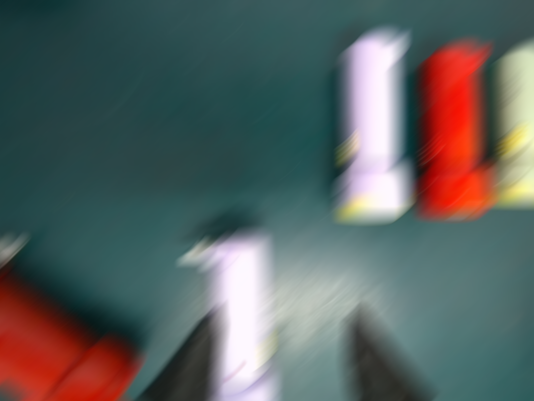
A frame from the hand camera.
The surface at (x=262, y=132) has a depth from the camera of 0.191 meters.
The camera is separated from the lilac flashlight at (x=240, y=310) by 0.163 meters.
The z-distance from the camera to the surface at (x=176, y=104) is 0.183 meters.
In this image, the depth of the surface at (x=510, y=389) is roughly 0.233 meters.
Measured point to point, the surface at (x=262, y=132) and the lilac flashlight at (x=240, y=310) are 0.120 meters apart.
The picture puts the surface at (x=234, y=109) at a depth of 0.187 meters.
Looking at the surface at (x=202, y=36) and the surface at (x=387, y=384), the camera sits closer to the surface at (x=387, y=384).
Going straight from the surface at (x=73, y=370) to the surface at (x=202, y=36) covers 0.222 meters.
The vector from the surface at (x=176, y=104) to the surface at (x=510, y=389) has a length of 0.397 meters.
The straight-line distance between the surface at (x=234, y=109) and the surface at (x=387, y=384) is 0.175 meters.
